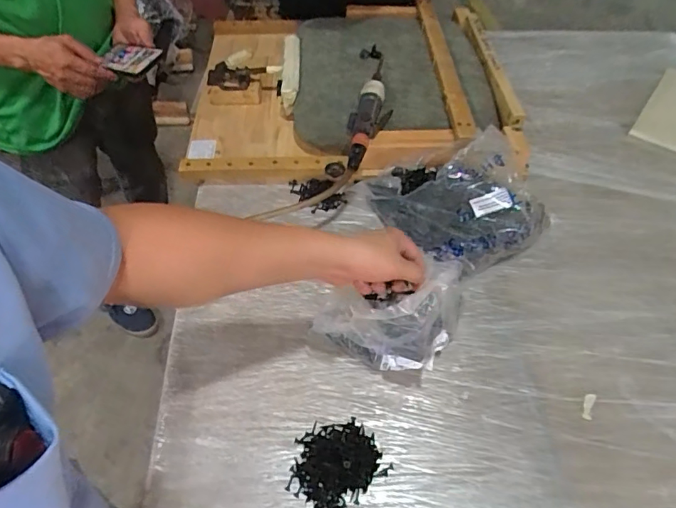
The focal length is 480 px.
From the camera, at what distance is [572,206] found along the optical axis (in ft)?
2.769

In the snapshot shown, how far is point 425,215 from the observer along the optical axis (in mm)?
775

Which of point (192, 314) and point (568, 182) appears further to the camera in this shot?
point (568, 182)

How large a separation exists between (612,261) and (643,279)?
0.159ft

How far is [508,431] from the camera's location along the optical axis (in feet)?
1.965

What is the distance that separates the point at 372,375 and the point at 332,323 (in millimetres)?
99

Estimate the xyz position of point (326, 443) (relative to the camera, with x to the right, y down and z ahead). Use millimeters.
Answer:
(-14, 226, 584)

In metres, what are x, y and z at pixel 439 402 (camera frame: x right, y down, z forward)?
(0.128, 0.187, 0.622)

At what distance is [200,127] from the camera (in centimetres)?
97.2

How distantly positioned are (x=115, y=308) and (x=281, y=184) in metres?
0.930

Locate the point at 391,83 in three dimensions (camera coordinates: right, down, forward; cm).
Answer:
(10.2, -32.6, 91.3)

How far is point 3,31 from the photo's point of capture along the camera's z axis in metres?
0.819

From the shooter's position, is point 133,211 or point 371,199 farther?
point 371,199

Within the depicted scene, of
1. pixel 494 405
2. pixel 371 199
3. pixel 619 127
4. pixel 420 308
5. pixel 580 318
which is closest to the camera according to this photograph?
pixel 420 308

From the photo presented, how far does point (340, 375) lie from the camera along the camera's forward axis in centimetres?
64.1

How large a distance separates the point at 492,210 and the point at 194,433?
20.72 inches

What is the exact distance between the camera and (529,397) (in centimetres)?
62.6

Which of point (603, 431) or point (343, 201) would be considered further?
point (343, 201)

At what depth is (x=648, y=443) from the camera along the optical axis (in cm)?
59.0

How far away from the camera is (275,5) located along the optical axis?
190.2 cm

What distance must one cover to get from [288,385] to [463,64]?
725 mm

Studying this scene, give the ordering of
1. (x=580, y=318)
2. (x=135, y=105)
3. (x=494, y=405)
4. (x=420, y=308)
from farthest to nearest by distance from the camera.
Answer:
(x=135, y=105)
(x=580, y=318)
(x=494, y=405)
(x=420, y=308)

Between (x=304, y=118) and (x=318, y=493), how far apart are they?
2.053 ft
